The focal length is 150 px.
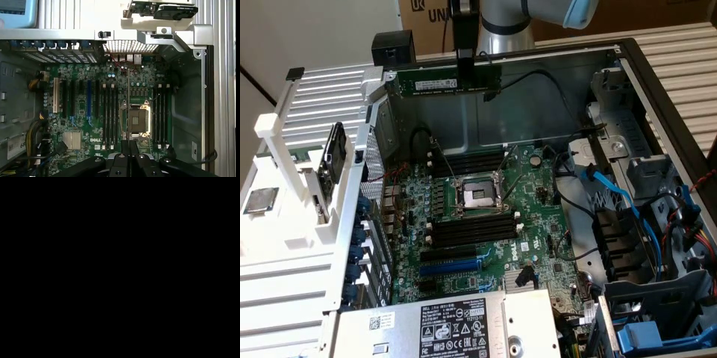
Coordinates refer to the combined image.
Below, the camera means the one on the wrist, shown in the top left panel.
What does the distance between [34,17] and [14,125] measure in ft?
0.861

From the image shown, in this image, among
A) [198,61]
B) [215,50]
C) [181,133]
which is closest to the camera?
[198,61]

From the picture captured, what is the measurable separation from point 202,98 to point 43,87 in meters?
0.351

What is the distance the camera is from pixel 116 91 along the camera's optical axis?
370 millimetres

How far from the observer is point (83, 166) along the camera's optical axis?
3.61 inches

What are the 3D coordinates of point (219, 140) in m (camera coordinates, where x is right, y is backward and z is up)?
(0.278, -0.390, -0.136)

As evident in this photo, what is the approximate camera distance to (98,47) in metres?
0.295

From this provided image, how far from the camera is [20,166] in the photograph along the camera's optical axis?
313mm

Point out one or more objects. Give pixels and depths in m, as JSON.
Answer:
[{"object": "CPU socket", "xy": [137, 121], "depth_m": 0.369}]

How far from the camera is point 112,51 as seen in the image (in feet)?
1.099

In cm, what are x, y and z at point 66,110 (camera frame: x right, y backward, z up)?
(-12.9, -36.8, -5.0)

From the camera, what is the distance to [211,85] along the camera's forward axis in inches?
8.67

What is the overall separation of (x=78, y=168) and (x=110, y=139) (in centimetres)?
28.7

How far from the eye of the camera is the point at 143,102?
0.372 meters

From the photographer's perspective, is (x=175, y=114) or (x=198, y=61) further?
(x=175, y=114)

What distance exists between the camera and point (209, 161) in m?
0.211

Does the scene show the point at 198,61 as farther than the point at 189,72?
No

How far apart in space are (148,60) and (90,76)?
0.153 meters
